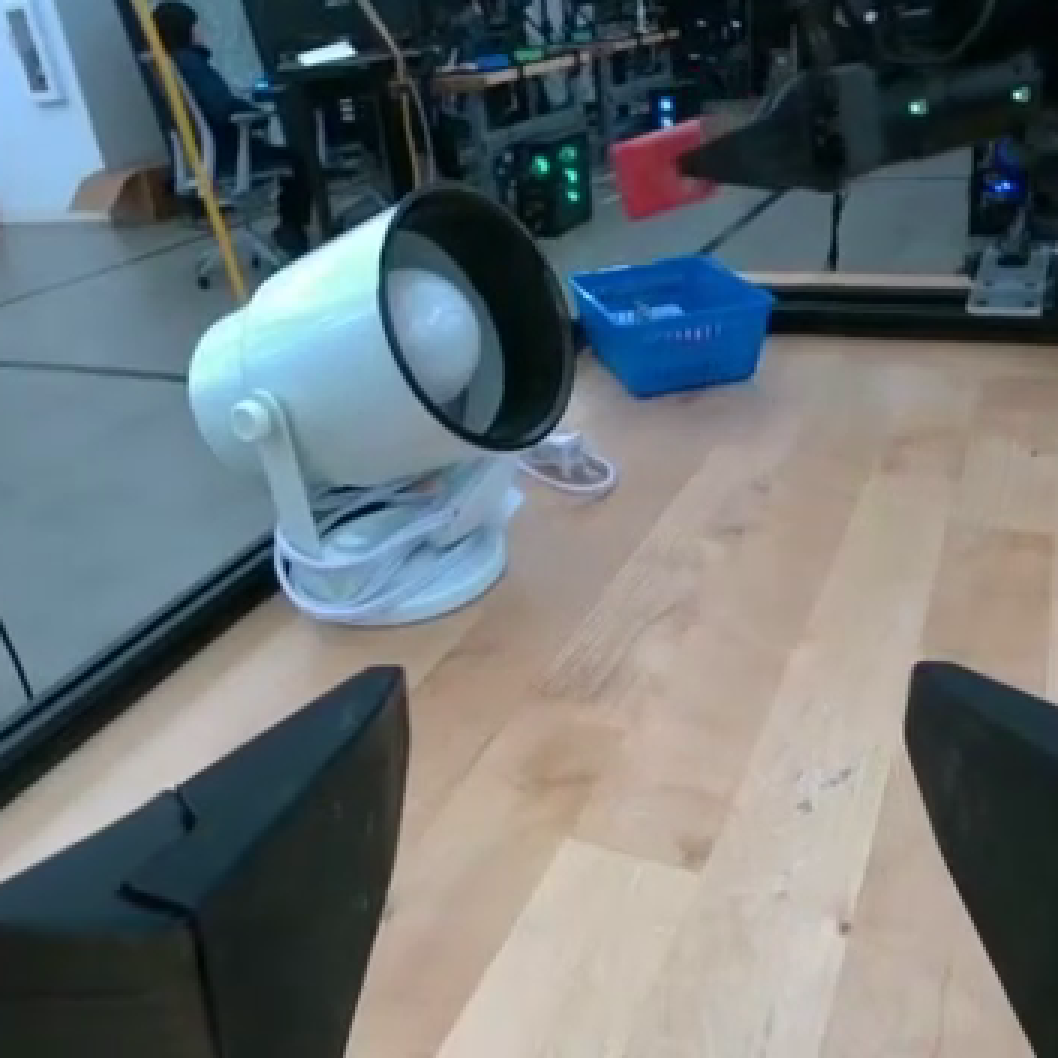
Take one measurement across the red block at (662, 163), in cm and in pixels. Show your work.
Actual span ≈ 4.4 cm
Opposite edges: (653, 132), (675, 207)
Span in the image = √((675 - 653)² + (207 - 132)²) = 78 px
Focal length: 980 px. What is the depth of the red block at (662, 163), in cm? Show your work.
Distance = focal length · actual span / span in the image = 980 · 4.4 / 78 = 55.3 cm
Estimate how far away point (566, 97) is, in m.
5.18
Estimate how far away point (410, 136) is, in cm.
450.5
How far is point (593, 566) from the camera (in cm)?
47.9
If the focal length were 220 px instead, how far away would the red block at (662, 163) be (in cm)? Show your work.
Distance = focal length · actual span / span in the image = 220 · 4.4 / 78 = 12.4 cm
